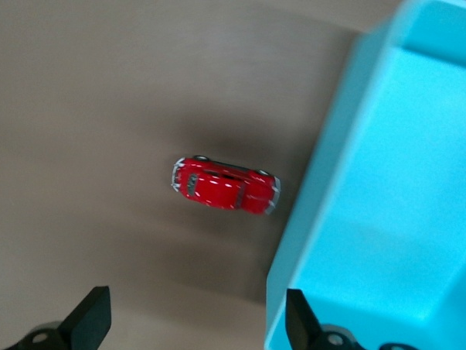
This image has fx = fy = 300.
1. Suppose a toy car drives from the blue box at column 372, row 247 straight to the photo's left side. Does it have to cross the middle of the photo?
yes
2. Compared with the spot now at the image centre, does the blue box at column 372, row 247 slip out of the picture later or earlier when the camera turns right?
later
